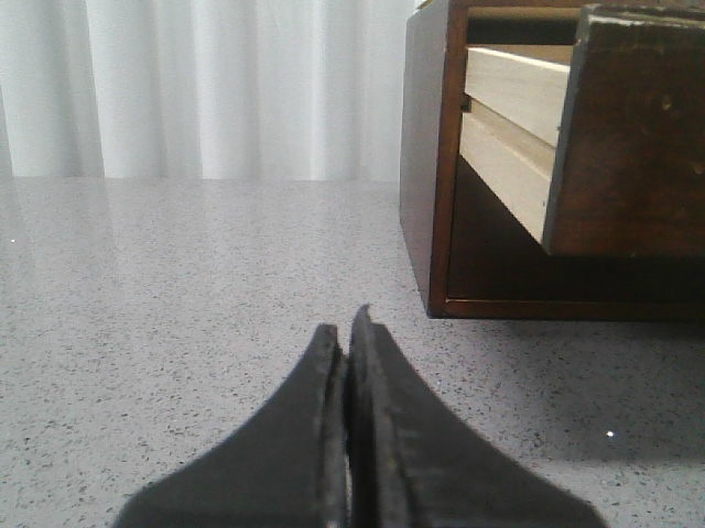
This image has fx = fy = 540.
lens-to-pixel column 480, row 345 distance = 336 mm
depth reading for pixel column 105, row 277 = 437 mm
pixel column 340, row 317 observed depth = 371 mm
